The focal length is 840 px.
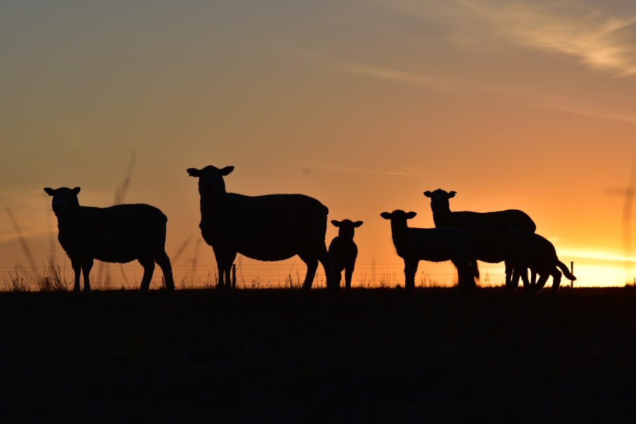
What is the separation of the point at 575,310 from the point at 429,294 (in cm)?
322

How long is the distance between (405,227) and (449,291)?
1634 mm

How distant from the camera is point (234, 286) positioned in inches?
703

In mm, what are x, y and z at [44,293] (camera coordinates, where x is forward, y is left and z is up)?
(14750, 4795, -1426)

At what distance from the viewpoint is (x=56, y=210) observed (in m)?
16.8

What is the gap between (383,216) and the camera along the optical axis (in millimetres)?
17703

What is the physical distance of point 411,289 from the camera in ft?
54.8

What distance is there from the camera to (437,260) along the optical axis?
17.1 meters

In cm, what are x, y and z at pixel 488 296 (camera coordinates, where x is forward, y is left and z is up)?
(1489, -302, -150)

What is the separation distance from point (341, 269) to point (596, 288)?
21.7ft

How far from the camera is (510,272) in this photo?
17047 millimetres

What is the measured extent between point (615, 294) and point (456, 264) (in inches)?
124

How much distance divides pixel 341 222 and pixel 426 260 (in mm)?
1943

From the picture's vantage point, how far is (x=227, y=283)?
1570cm

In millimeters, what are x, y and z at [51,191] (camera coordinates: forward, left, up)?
(17672, 5599, 427)

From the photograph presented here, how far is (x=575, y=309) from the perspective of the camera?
12.8 meters

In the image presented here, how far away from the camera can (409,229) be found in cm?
1716
